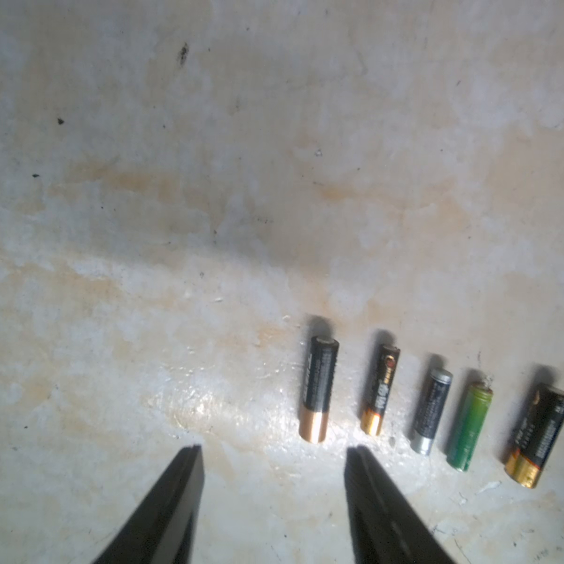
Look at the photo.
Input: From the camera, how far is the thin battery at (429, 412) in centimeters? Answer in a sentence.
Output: From the viewpoint of this photo, the thin battery at (429, 412) is 15.8 cm away.
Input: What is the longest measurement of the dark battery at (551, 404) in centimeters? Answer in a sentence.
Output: Along its longest axis, the dark battery at (551, 404) measures 5.0 cm.
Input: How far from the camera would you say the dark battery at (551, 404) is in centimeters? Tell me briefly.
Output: The depth at the dark battery at (551, 404) is 15.3 cm.
